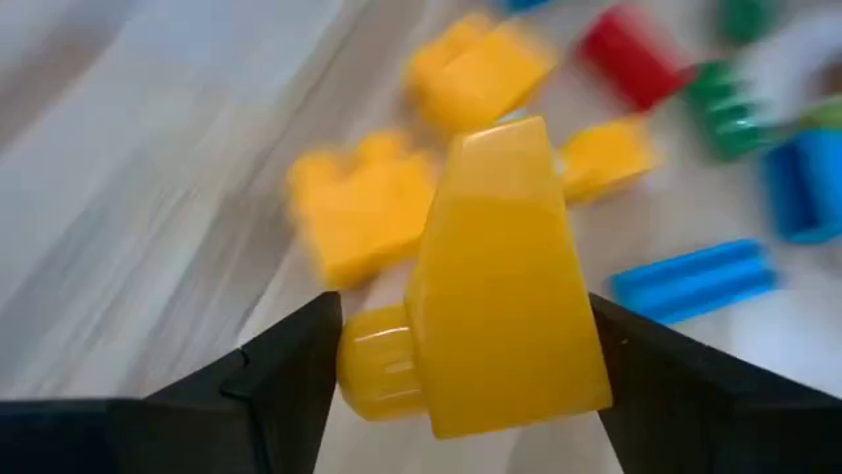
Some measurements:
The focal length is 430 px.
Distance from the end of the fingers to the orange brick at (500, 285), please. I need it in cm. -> Approximately 2.7 centimetres
